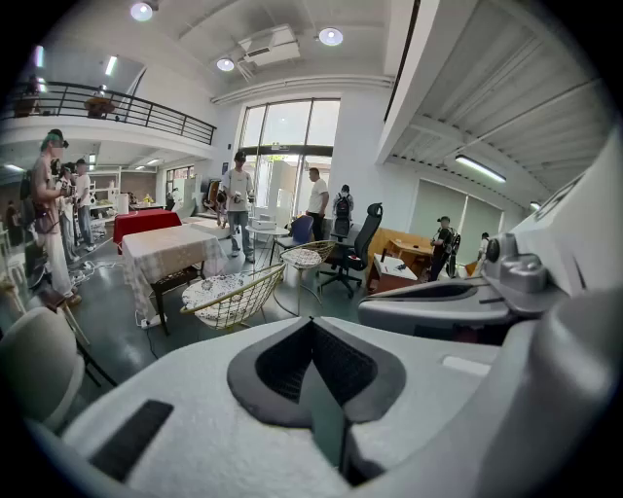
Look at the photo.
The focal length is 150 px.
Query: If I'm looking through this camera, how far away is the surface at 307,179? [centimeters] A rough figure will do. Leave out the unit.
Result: 432
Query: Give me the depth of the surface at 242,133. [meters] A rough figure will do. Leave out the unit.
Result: 4.23
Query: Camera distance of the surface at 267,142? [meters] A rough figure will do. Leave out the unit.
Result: 4.22
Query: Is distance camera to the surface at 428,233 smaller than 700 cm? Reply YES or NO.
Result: YES
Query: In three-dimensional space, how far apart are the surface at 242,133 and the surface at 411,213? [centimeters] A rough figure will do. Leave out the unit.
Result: 609
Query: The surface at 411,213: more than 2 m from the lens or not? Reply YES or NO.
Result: YES
